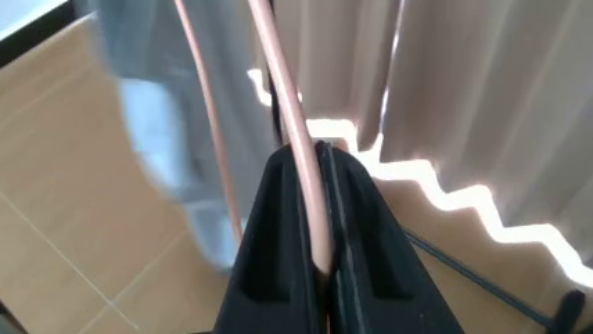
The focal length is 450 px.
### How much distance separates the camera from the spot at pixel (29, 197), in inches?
Around 52.5 in.

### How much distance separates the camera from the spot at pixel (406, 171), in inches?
Around 50.4 in.

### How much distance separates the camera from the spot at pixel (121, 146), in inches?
Around 55.8 in.

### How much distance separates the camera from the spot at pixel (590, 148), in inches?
Around 35.2 in.

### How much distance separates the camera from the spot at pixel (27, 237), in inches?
Around 49.5 in.

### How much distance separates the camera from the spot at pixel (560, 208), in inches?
Around 41.3 in.

